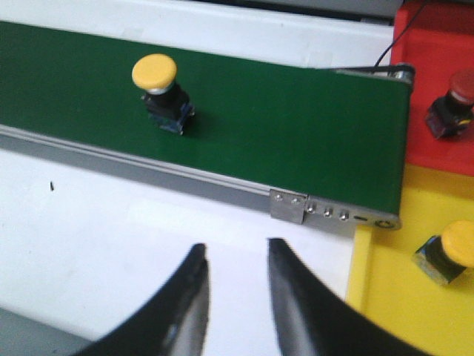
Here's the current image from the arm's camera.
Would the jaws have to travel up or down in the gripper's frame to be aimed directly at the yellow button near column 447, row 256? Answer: Down.
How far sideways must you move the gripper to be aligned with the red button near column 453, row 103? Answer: Right by 216 millimeters.
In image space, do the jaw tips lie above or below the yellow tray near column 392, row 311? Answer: Above.
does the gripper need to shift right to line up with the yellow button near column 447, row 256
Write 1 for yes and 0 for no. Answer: 1
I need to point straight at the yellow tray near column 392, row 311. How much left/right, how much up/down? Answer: Right by 139 millimeters, then down by 166 millimeters.
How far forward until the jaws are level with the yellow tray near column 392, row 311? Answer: 170 millimeters.
